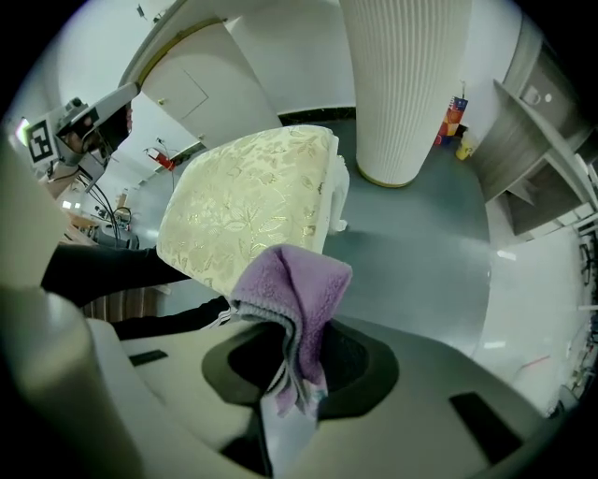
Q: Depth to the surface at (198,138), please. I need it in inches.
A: Around 18.0 inches
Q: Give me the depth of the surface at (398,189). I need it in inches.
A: Around 19.8 inches
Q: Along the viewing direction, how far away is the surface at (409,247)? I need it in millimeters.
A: Around 444 millimeters
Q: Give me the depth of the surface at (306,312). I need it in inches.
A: Around 3.4 inches
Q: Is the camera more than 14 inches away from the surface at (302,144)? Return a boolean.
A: False
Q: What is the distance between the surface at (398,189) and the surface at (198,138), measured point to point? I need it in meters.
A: Around 0.886 meters
